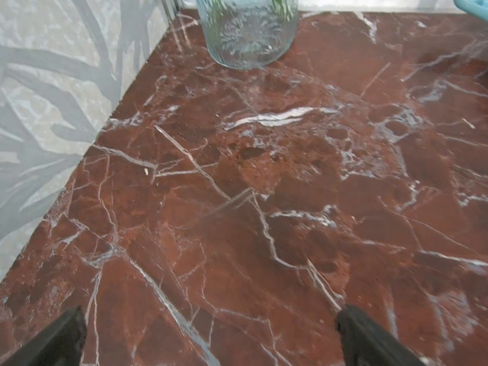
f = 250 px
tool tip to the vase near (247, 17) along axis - 28.0 cm
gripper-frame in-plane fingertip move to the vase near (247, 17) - 4.2 cm right and 10.8 cm up
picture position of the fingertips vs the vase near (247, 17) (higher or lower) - lower
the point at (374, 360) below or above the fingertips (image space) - below
